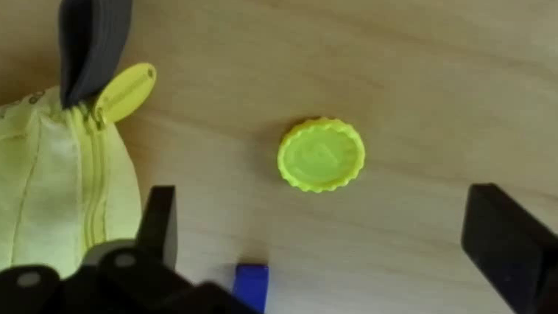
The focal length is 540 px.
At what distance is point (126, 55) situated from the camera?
0.179 metres

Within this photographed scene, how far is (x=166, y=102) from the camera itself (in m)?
0.192

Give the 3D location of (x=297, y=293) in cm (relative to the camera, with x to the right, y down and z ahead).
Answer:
(0.8, 6.6, 26.6)

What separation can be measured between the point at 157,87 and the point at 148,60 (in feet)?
0.037

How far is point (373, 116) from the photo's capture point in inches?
7.85

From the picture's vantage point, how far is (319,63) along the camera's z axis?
18.4 cm

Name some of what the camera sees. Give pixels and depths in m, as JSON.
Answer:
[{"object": "small yellow disc", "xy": [322, 154], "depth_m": 0.204}, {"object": "yellow zipped pouch", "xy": [20, 192], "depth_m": 0.164}]

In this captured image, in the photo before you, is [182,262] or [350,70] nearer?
[350,70]

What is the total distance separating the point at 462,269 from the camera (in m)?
0.256

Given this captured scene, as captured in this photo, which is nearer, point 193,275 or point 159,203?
point 159,203

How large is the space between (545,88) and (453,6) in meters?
0.048

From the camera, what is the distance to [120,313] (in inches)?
4.31

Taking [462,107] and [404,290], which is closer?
[462,107]

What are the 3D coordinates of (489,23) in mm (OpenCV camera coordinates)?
(66, -42, 177)

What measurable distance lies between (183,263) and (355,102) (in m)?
0.113

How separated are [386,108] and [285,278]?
0.102 m

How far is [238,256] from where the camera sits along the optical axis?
0.811 ft

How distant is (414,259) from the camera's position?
0.822ft
